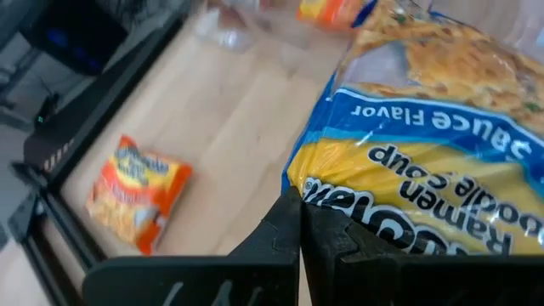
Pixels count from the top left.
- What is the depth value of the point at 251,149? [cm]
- Around 32.8 cm
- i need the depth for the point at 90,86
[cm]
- Around 210.8 cm
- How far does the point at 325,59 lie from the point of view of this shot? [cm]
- Around 33.8 cm
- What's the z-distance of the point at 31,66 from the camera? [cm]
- Around 219.2 cm
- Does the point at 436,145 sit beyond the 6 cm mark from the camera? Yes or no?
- Yes
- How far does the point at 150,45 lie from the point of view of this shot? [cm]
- Around 46.0 cm
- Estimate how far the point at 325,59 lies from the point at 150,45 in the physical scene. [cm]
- Around 30.5 cm
